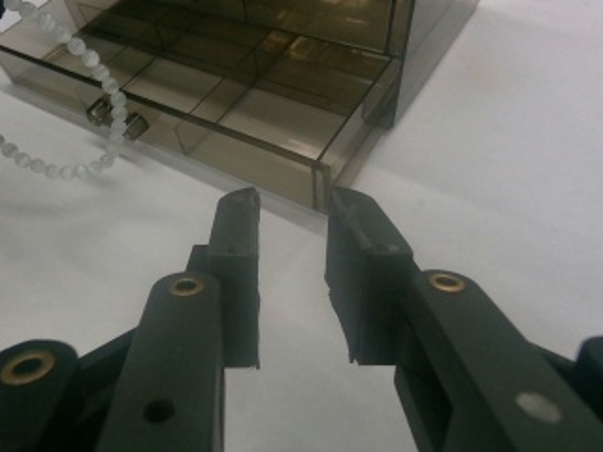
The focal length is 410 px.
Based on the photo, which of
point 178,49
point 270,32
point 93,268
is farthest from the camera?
point 178,49

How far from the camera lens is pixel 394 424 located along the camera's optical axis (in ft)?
0.418

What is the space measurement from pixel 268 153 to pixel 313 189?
0.074ft

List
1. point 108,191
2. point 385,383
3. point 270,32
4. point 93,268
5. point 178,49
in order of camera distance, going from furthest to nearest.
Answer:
point 178,49 > point 270,32 > point 108,191 > point 93,268 > point 385,383

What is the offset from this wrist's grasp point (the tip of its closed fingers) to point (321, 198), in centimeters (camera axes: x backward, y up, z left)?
(-5.4, 1.7, -0.9)

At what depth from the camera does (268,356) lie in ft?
0.459

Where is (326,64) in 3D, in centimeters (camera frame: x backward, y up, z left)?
(-20.2, 7.9, -1.2)

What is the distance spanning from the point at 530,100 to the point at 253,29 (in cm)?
14.6

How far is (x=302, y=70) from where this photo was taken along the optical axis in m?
0.219

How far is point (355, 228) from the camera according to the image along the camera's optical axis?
0.260 feet

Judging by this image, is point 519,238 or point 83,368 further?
point 519,238

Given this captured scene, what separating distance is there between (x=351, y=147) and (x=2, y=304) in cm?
15.7

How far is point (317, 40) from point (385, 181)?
2.85 inches

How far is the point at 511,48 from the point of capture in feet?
0.787

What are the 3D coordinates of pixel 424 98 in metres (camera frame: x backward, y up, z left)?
(-0.217, 0.065, -0.063)

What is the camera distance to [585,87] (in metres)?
0.217

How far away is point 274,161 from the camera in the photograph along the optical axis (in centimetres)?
16.2

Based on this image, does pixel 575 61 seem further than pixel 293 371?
Yes

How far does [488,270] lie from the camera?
0.158 meters

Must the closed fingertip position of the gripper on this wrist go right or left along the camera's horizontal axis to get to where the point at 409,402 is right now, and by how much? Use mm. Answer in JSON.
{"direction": "right", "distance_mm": 20}

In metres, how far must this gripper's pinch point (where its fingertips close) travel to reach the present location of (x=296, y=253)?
0.051

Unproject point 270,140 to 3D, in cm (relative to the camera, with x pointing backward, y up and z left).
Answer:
(-20.1, 4.2, 1.6)

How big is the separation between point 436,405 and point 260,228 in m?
0.115

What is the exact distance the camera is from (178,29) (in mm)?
248

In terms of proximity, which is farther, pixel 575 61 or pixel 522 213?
pixel 575 61

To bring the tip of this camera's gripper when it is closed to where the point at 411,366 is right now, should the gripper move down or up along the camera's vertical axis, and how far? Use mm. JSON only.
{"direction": "down", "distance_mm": 18}

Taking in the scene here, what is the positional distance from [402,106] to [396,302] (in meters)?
0.148
